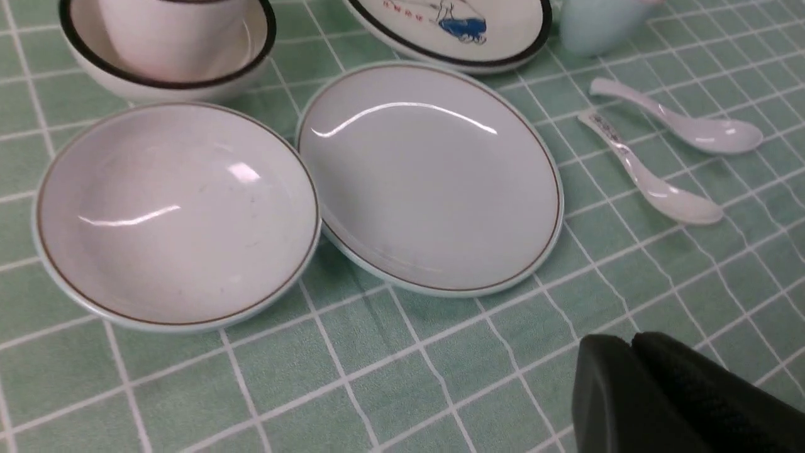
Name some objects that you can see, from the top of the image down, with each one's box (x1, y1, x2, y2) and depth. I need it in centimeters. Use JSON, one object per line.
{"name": "white bowl", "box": [59, 0, 276, 102], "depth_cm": 30.4}
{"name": "white oval plate", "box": [343, 0, 552, 74], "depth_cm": 46.5}
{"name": "light blue cup", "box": [559, 0, 663, 57], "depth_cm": 47.2}
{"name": "white oval plate", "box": [297, 63, 564, 297], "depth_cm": 37.6}
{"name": "white ceramic spoon", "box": [589, 77, 763, 155], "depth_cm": 47.6}
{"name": "white bowl", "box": [32, 103, 321, 333], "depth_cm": 31.2}
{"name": "white ceramic spoon", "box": [578, 110, 723, 225], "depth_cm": 42.5}

